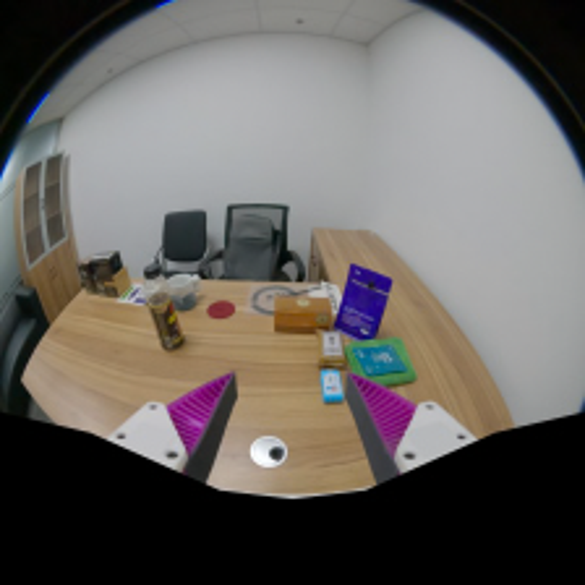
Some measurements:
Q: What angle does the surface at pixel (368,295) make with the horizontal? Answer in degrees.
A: Around 78 degrees.
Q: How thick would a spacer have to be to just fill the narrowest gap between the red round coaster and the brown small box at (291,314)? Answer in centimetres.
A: Around 15 cm.
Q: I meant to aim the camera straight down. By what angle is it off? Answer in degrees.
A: Around 58 degrees.
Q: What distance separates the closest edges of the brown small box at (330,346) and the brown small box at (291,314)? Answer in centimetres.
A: Around 2 cm.
